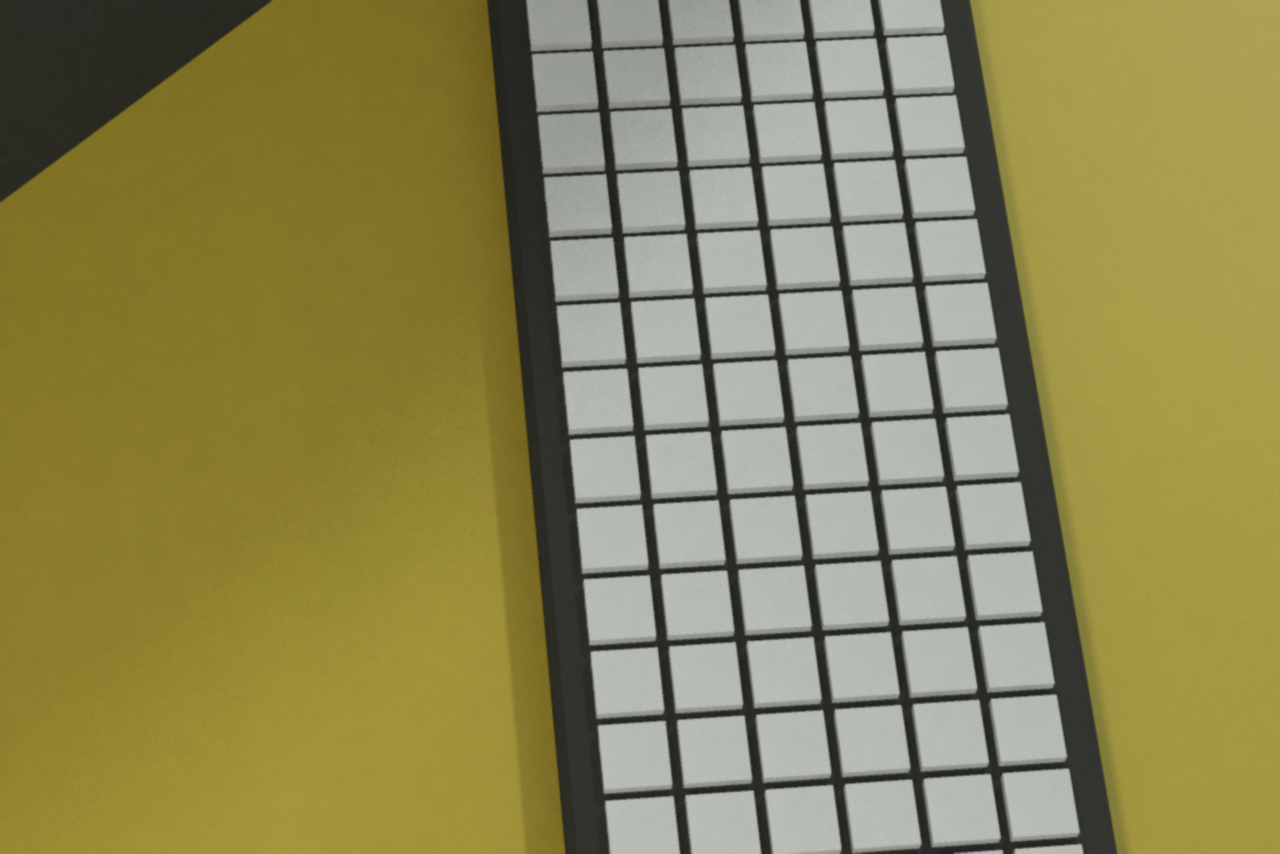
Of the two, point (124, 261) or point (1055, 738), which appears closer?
point (1055, 738)

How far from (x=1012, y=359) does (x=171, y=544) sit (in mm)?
217

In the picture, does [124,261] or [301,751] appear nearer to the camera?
[301,751]

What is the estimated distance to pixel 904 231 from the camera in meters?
0.822

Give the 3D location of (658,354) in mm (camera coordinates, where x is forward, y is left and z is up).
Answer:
(801, -5, 18)

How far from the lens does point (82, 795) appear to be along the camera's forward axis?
757 mm

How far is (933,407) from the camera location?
803 millimetres

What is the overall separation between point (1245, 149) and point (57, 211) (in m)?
0.318

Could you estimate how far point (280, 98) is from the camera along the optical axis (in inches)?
33.39

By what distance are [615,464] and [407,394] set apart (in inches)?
2.40

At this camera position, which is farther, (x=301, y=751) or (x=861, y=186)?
(x=861, y=186)

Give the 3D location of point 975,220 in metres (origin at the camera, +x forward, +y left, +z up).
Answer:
(0.825, -0.087, 0.054)

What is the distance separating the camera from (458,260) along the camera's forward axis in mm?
829

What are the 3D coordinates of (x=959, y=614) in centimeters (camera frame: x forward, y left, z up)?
(77.4, -7.8, -4.6)

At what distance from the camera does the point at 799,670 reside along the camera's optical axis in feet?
2.510

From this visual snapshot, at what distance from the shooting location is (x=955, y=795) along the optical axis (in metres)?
0.753

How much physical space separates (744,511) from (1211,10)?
21.4 cm

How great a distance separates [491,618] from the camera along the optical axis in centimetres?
78.4

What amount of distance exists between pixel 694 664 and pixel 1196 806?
0.419 feet

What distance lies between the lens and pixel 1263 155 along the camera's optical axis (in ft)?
2.824

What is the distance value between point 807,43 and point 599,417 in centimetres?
12.8
